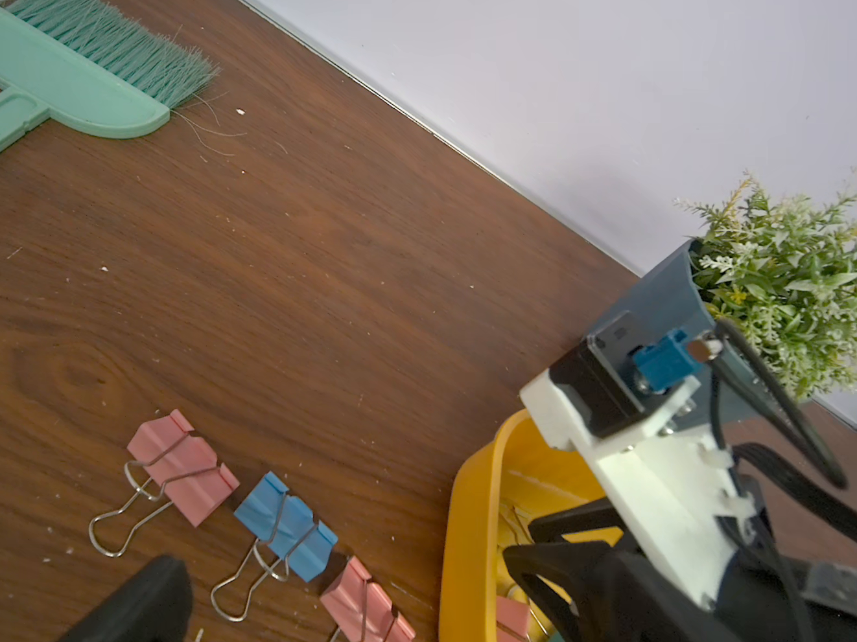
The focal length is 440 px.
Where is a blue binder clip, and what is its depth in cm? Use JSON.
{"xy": [282, 522], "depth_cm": 22.1}
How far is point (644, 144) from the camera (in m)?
0.460
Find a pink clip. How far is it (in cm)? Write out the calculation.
Location: (363, 611)
Opposite edges: (347, 639), (392, 604)
Size in the image = √((392 - 347)² + (639 - 604)²) = 57 px
Physical size ≈ 2.8 cm
Depth = focal length · physical size / size in the image = 440 · 2.8 / 57 = 21.6 cm
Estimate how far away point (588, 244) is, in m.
0.516
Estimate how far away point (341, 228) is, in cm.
35.8
